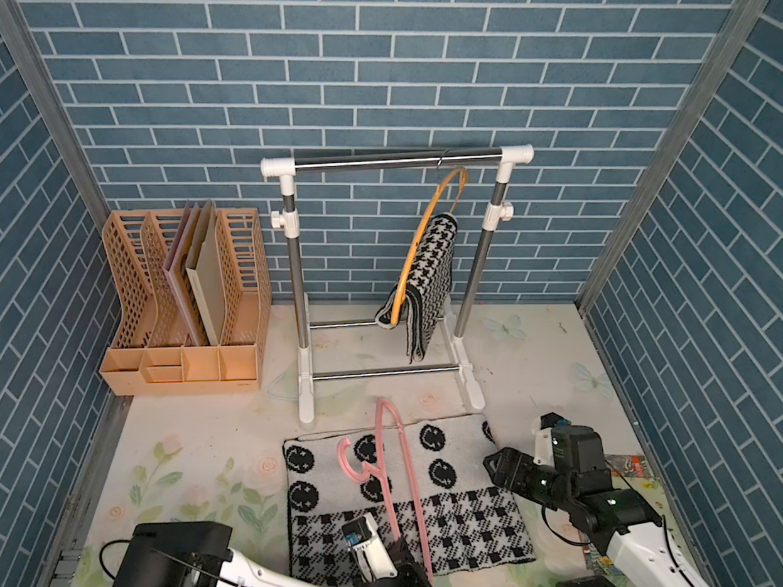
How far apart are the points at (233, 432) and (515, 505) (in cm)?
58.8
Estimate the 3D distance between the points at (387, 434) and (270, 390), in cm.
29.3
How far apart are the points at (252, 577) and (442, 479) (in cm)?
52.2
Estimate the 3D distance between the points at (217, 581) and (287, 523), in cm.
45.6
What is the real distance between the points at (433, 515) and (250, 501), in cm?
35.1
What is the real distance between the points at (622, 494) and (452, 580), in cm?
34.5
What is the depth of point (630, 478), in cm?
91.9
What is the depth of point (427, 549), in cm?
80.5
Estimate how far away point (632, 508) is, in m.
0.578
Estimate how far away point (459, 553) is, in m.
0.802
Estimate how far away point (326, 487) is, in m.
0.889
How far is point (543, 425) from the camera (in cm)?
78.3
